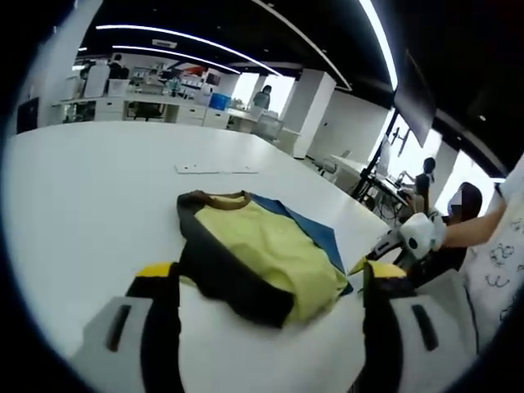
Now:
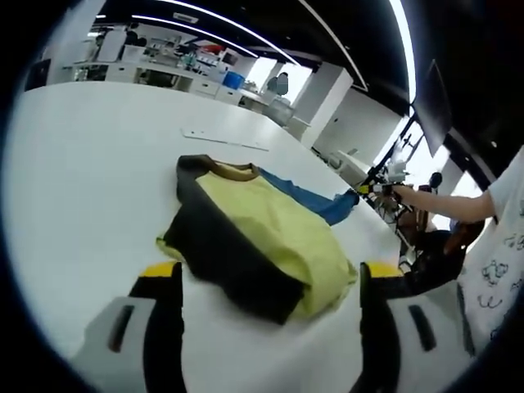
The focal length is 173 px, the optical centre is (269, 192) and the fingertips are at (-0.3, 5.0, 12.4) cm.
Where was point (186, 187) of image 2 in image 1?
[187, 223]
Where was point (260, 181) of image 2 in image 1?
[252, 206]
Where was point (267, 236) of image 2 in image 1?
[260, 258]
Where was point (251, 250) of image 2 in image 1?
[247, 273]
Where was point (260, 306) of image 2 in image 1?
[259, 314]
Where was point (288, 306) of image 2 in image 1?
[283, 313]
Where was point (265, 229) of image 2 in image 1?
[258, 252]
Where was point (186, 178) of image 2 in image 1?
[186, 215]
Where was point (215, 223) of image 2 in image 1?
[215, 252]
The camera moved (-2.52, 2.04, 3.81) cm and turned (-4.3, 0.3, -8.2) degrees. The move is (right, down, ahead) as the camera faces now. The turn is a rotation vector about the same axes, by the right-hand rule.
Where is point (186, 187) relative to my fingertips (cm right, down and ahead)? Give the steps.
Match in image 1: (187, 223)
Lens distortion: too large to triangulate
Depth by eye ≈ 21.7 cm
Right of the camera ≈ -11.4 cm
Down from the camera ≈ -0.7 cm
Offset = (right, down, depth) − fingertips = (-11.4, -0.7, 21.7) − (-0.3, 5.0, 12.4) = (-11.1, -5.7, 9.3) cm
Is that point where the fingertips would close? no
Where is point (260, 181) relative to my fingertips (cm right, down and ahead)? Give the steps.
Match in image 1: (252, 206)
Lens distortion: small
With the camera's turn undone = (252, 206) rotated by (4.3, -0.3, 8.2) degrees = (250, 190)
Disparity in x = 250 − 260 = -10 px
Pixels from centre = 250 − 269 = -19 px
Depth = (focal length × move right − pixels from centre × move ahead) / disparity = (173 × (-2.52) − (-19) × 3.81) / (-10) = (-435.96 − (-72.39)) / (-10) = -363.57 / (-10) = 36.4 cm
Right of the camera = (x − centre x) × depth / focal length = (260 − 269) × 36.4 / 173 = -1.9 cm
Down from the camera = (y − centre y) × depth / focal length = (181 − 192) × 36.4 / 173 = -2.3 cm
Offset = (right, down, depth) − fingertips = (-1.9, -2.3, 36.4) − (-0.3, 5.0, 12.4) = (-1.6, -7.3, 24.0) cm
Is that point where the fingertips would close? no
